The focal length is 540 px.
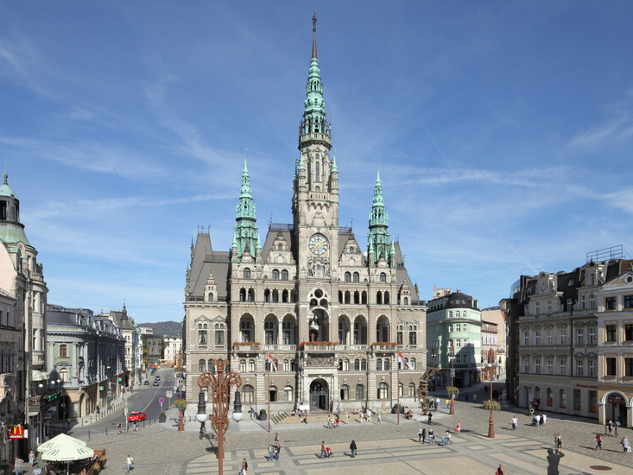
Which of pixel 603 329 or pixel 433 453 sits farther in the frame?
pixel 603 329

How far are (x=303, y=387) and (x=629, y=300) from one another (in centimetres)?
4440

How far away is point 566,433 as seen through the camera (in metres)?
60.5

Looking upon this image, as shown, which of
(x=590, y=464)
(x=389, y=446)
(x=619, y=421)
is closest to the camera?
(x=590, y=464)

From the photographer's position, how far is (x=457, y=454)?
5133cm

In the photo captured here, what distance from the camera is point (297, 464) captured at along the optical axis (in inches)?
1906

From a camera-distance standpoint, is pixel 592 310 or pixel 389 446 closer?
pixel 389 446

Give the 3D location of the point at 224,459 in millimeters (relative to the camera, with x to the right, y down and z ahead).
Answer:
(-8405, 20421, 49693)

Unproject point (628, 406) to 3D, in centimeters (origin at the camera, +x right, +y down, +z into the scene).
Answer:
(3648, 1976, 6328)

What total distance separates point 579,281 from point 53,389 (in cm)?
7347

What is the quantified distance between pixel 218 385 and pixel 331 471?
13265 mm

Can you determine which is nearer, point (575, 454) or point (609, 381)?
point (575, 454)

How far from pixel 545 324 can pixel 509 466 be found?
38273 mm

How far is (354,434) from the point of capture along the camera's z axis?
6240 centimetres

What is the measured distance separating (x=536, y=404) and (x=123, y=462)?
58.5 meters

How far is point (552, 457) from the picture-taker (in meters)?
29.4

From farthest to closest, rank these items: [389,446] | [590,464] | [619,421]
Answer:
[619,421], [389,446], [590,464]

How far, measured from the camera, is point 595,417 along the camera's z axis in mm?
70345

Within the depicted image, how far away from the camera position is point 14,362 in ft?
158

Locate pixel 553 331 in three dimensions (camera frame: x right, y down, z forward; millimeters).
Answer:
(34218, 13553, 78222)

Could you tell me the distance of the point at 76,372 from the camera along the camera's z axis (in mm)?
76026

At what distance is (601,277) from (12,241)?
70.0 metres

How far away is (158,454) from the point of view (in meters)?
52.0
